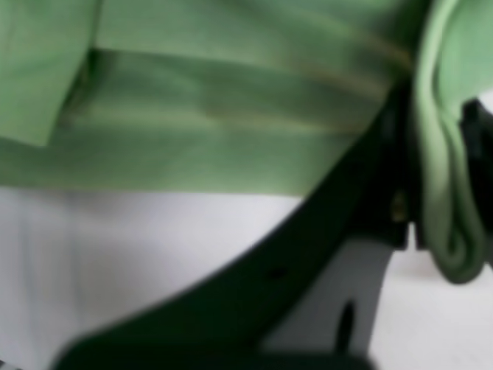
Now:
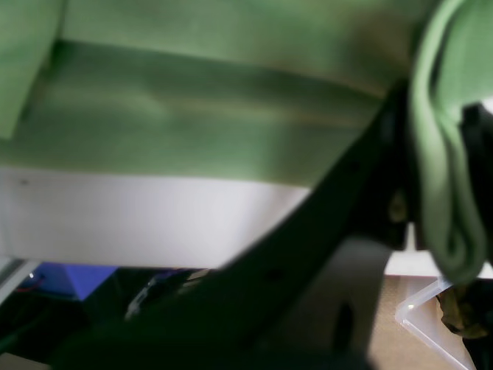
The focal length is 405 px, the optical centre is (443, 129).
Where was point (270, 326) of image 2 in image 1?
on the gripper
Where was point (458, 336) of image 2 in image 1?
out of view
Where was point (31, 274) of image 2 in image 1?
hidden
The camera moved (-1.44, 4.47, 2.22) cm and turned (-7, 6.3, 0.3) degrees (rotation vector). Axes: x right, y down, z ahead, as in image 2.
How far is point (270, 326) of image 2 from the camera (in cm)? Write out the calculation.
Same point in image 1: it moves with the camera, so can't triangulate
Depth ≈ 4.9 cm
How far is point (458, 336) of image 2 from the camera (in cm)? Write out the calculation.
Same point in image 1: out of view, so can't triangulate
Depth ≈ 89.5 cm
